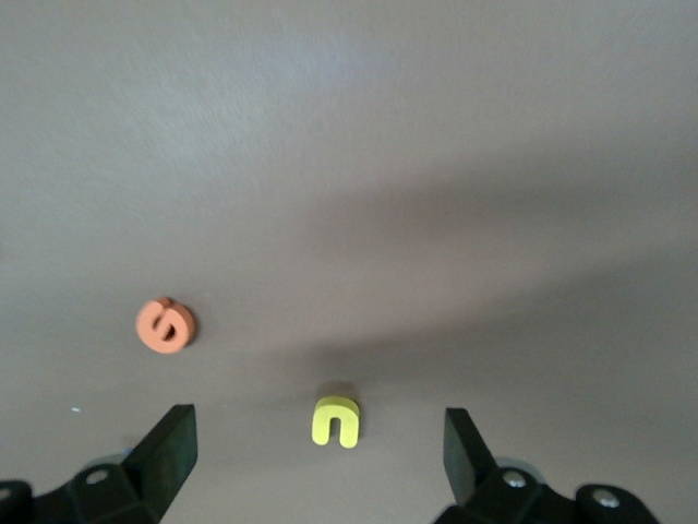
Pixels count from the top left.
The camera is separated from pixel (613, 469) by 21cm.
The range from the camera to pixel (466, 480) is 12cm.
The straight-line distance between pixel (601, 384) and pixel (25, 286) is 29cm.
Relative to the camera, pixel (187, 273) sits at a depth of 20cm.
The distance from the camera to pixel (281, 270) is 20cm.
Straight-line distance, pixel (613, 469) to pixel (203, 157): 25cm.
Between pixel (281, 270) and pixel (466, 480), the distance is 12cm.
